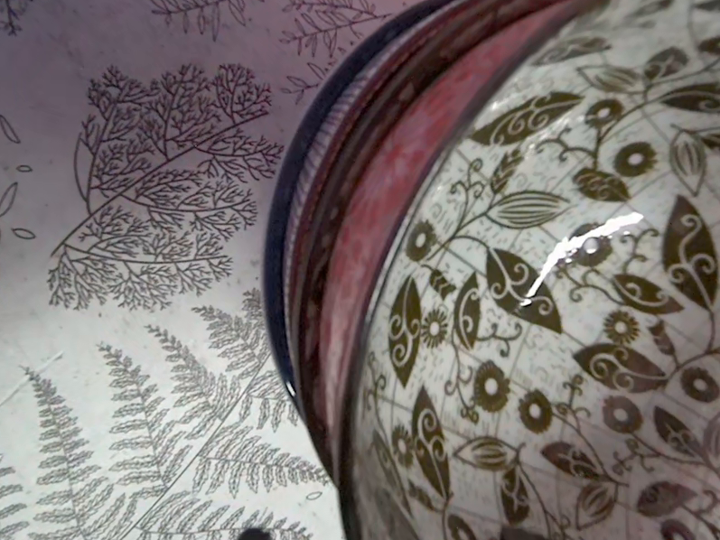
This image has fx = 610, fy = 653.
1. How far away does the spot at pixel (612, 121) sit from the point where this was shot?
About 13.0cm from the camera.
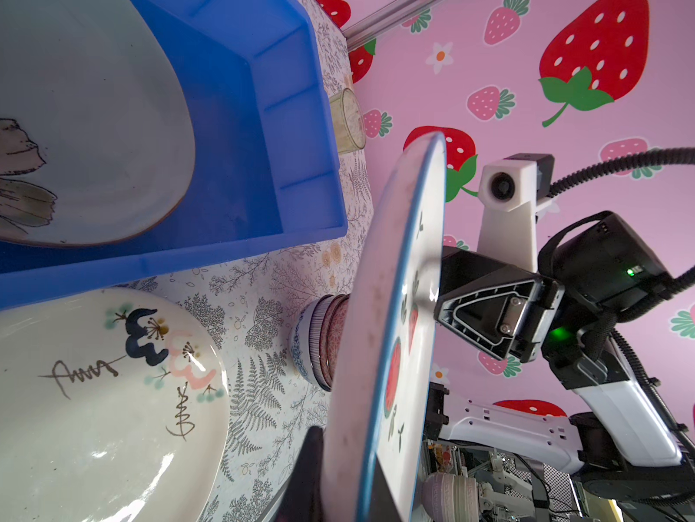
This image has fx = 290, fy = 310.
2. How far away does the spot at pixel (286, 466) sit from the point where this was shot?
About 35.7cm from the camera.
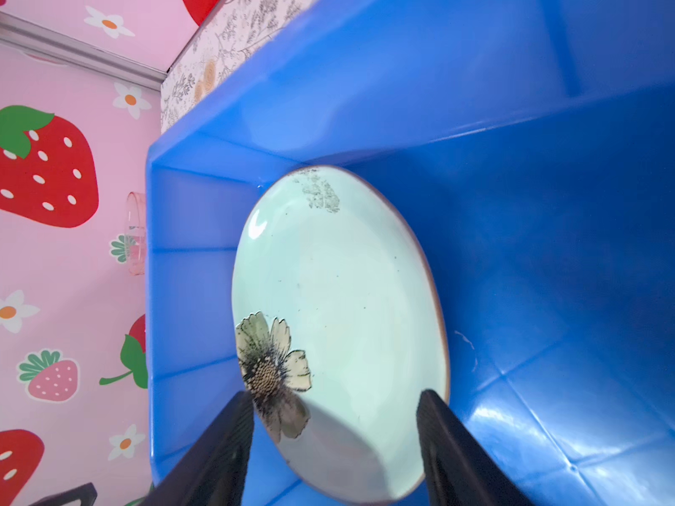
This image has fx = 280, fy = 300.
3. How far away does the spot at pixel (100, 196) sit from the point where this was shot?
About 52.5cm from the camera.
